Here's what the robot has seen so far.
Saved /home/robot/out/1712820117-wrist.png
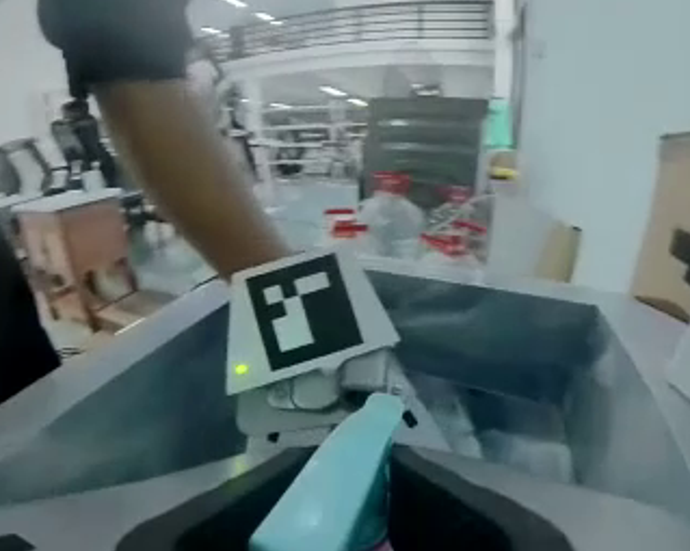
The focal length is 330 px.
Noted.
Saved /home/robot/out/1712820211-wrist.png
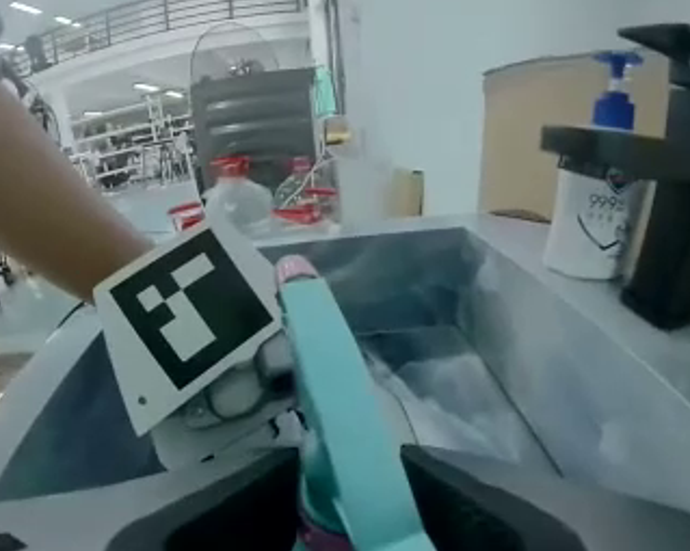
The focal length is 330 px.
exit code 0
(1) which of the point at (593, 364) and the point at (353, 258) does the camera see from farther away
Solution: The point at (353, 258)
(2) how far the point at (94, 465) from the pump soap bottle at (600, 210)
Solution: 406 mm
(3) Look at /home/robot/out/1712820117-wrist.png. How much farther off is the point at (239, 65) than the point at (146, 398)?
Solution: 5288 mm
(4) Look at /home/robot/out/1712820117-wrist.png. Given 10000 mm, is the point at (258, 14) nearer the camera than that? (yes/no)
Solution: Yes
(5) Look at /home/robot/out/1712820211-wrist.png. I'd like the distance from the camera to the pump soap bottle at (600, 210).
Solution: 204 mm
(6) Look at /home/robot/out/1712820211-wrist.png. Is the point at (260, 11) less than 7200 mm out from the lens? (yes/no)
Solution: Yes
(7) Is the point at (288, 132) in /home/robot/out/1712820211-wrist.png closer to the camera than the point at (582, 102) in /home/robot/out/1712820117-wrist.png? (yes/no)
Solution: No
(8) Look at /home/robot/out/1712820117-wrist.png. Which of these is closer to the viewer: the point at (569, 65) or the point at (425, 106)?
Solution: The point at (569, 65)
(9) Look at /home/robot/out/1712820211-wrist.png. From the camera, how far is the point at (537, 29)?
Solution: 368 mm
